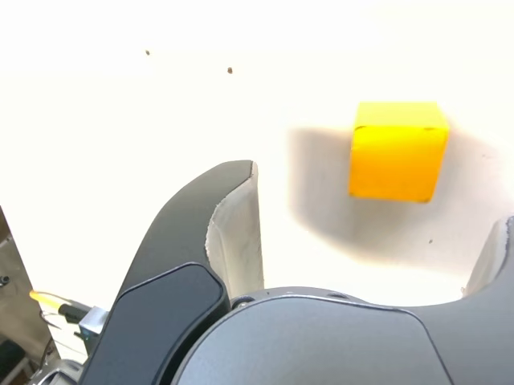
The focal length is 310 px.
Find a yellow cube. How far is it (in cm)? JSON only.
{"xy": [397, 150], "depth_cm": 14.7}
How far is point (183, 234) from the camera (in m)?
0.08
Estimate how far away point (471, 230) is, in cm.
19.8
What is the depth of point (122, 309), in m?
0.07
